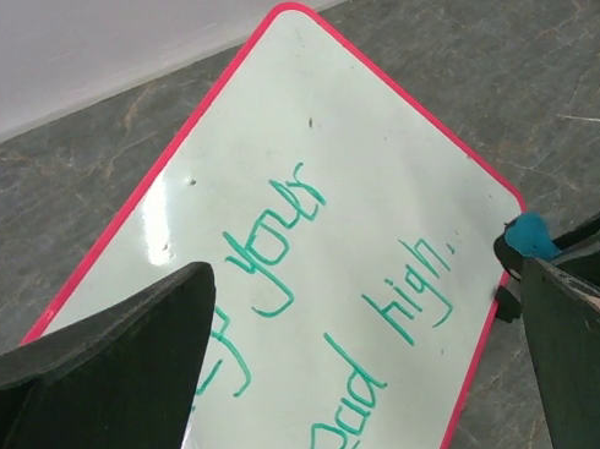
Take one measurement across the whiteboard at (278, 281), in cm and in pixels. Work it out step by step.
Real span ~ 27.6 cm
Edges: (144, 179), (455, 416)
Apparent span = sqrt((455 - 144)**2 + (416 - 179)**2) = 391 px
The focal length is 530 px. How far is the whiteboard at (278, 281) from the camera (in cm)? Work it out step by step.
Depth = focal length * real span / apparent span = 530 * 27.6 / 391 = 37.4 cm
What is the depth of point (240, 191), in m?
0.340
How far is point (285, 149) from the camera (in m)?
0.362
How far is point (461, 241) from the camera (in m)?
0.431
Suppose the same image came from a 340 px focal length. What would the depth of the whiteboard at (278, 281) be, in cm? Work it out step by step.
Depth = focal length * real span / apparent span = 340 * 27.6 / 391 = 24.0 cm
